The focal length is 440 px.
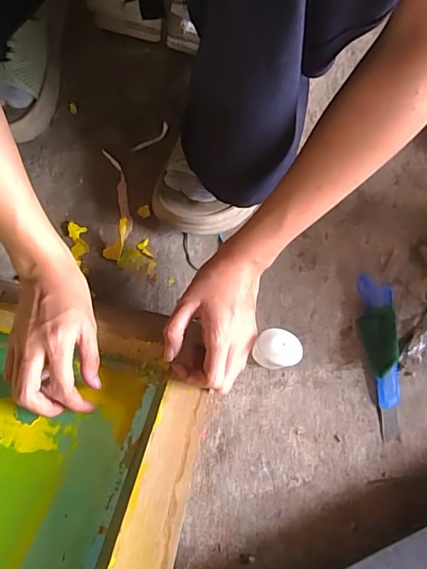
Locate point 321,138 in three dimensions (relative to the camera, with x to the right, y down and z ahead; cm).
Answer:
(7.7, -10.4, 31.5)

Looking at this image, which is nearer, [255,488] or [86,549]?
[86,549]

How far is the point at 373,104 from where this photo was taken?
0.28 metres

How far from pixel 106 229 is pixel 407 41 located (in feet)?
1.11

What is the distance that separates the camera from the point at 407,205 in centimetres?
49.5

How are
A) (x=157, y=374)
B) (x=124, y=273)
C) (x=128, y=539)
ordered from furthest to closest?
(x=124, y=273), (x=157, y=374), (x=128, y=539)

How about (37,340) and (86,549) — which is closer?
(86,549)

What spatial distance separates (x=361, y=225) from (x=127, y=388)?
0.996ft

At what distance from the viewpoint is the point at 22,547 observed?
0.29m

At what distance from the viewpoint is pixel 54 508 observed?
1.018 feet

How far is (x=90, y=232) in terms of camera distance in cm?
48.8

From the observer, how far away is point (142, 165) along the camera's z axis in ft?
1.66

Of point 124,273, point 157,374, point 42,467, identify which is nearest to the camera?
point 42,467

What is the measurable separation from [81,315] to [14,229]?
0.09 meters

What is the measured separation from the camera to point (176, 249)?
48.7 cm

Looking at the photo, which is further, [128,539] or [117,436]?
[117,436]

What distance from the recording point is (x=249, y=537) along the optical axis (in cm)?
42.9

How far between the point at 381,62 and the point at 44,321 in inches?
11.85

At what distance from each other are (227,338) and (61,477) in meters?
0.16

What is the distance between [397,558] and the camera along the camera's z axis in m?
0.37

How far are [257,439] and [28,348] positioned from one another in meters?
0.24

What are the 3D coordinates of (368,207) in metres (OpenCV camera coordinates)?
(0.174, -0.086, 0.496)

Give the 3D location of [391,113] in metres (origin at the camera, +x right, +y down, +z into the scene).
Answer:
(0.109, -0.105, 0.272)
